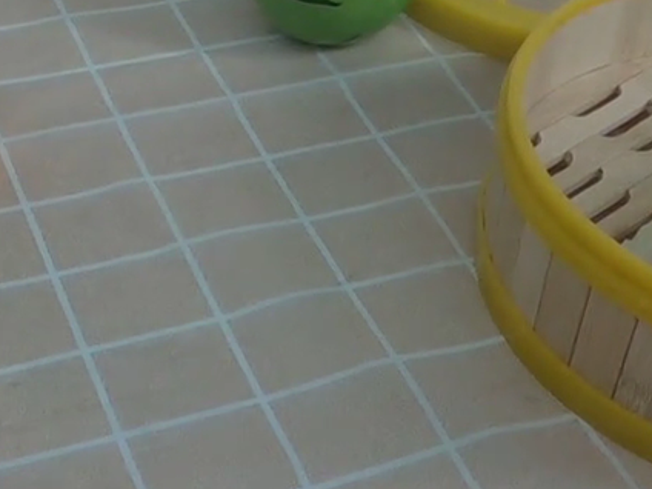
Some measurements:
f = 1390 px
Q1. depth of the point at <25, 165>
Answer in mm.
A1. Estimated at 526 mm.

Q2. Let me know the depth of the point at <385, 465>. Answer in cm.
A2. Maybe 43.4 cm.

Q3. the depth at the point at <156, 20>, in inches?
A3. It's roughly 24.1 in from the lens.

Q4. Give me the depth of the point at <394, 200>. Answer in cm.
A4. Somewhere near 53.3 cm.

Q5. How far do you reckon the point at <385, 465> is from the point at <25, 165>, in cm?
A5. I'd say 19.0 cm.

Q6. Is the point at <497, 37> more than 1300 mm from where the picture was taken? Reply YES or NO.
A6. NO

